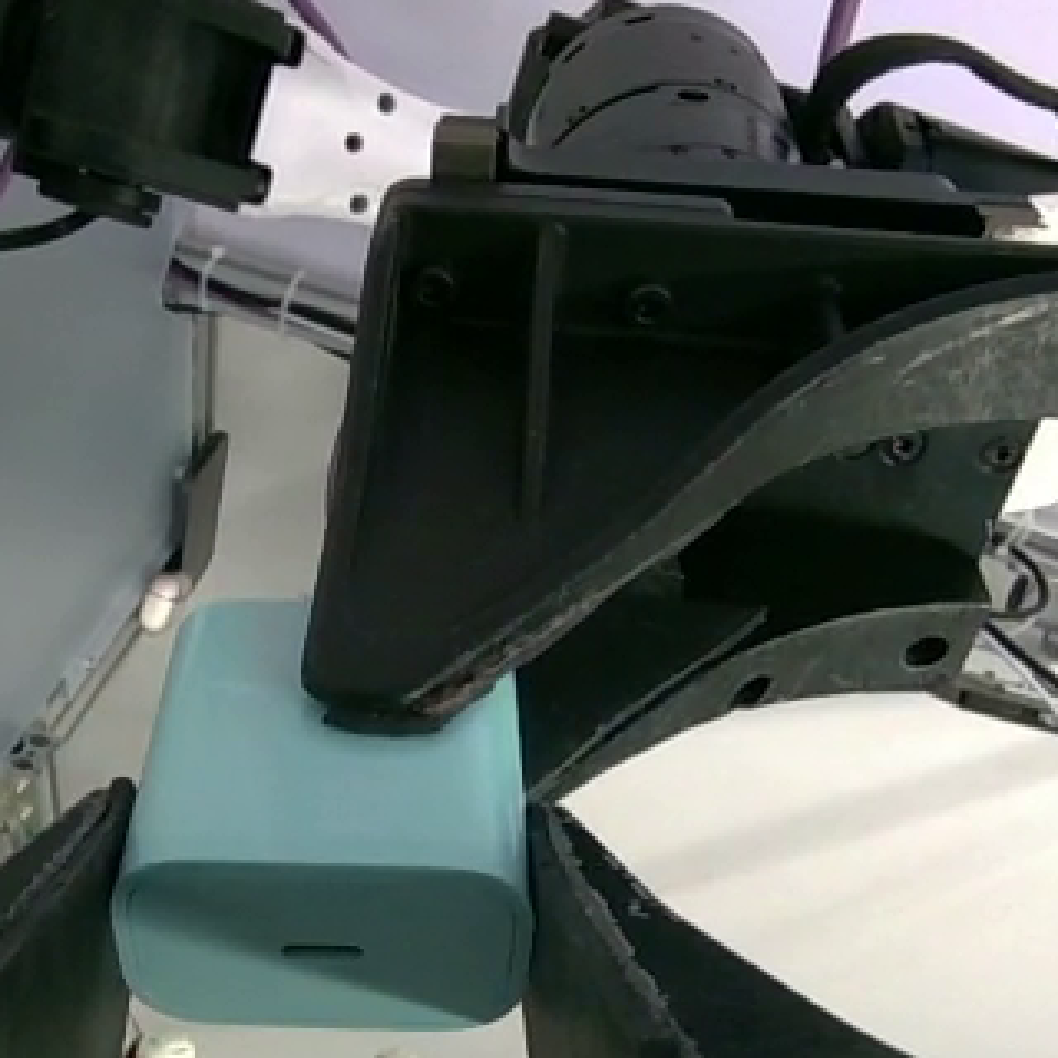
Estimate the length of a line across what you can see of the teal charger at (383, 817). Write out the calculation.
Physical size ≈ 3.8 cm
Opposite edges: (136, 810), (523, 821)
Size in the image = √((523 − 136)² + (821 − 810)²) = 387 px
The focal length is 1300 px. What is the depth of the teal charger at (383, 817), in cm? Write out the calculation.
Depth = focal length × physical size ÷ size in the image = 1300 × 3.8 ÷ 387 = 12.8 cm
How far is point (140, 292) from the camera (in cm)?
78.8
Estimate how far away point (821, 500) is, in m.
0.187
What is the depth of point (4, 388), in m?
0.659
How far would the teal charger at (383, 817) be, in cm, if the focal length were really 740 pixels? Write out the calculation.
Depth = focal length × physical size ÷ size in the image = 740 × 3.8 ÷ 387 = 7.3 cm
